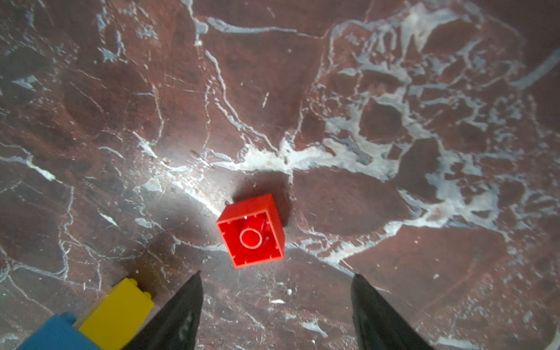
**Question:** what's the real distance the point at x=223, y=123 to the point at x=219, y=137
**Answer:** In the real scene, the point at x=223, y=123 and the point at x=219, y=137 are separated by 8 mm, point to point.

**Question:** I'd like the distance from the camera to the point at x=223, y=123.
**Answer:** From the lens, the point at x=223, y=123 is about 119 mm away.

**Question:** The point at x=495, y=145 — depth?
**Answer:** The depth of the point at x=495, y=145 is 109 mm.

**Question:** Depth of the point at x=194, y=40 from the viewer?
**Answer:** Looking through the camera, the point at x=194, y=40 is about 106 mm away.

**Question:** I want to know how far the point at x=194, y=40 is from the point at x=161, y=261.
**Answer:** The point at x=194, y=40 and the point at x=161, y=261 are 150 mm apart.

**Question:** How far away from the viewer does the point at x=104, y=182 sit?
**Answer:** The distance between the lens and the point at x=104, y=182 is 139 mm.

